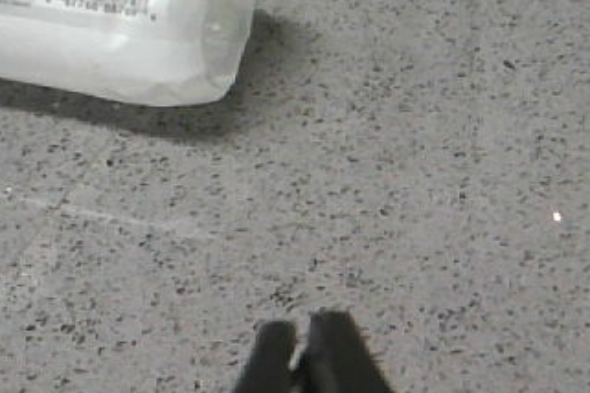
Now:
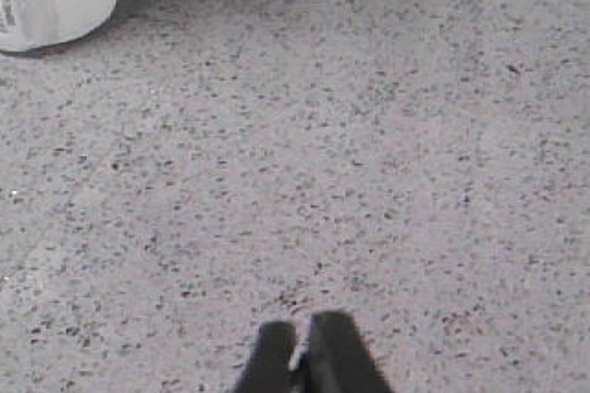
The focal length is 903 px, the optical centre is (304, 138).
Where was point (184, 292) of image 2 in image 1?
[179, 289]
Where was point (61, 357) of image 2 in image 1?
[56, 354]
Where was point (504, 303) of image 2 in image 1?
[500, 299]
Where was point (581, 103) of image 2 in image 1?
[578, 99]
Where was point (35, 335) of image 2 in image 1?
[30, 332]
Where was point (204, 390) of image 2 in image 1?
[200, 387]
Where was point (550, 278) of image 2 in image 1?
[546, 274]
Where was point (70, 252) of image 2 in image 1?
[65, 249]
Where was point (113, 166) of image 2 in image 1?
[107, 162]
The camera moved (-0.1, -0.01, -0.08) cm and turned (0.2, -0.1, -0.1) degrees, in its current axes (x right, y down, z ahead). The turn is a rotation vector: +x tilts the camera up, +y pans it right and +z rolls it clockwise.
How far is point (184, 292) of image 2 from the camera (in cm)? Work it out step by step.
Same point in image 1: (179, 289)
Lens distortion: small
With the camera's turn undone = (179, 289) rotated by (-0.2, 0.1, 0.1) degrees = (180, 292)
Parallax in x = 180 - 184 = -4 px, too small to triangulate
Estimated depth ≈ 27.4 cm
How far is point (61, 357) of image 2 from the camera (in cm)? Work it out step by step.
Same point in image 1: (56, 354)
Lens distortion: small
With the camera's turn undone = (56, 354) rotated by (-0.2, 0.1, 0.1) degrees = (57, 357)
Parallax in x = 57 - 61 = -4 px, too small to triangulate
Estimated depth ≈ 25.9 cm
